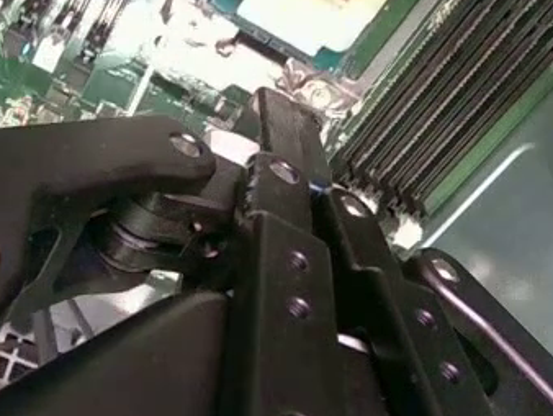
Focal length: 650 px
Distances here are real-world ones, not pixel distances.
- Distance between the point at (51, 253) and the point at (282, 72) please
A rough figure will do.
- 5 inches.
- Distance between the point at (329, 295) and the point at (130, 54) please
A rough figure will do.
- 6 inches.
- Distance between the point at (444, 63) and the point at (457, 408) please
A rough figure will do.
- 6 inches.
